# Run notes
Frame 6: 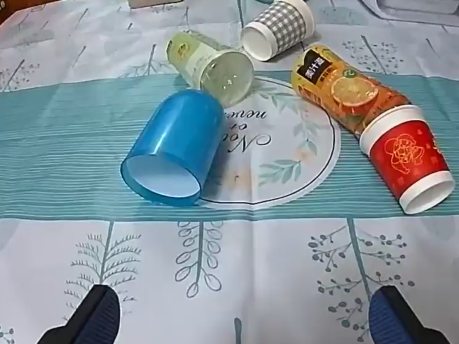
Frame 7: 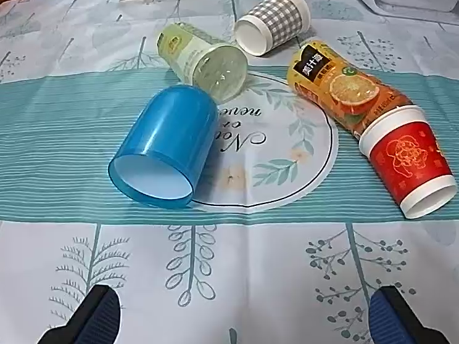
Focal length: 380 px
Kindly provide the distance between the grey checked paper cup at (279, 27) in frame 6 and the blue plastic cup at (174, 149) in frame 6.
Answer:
roughly 9.8 inches
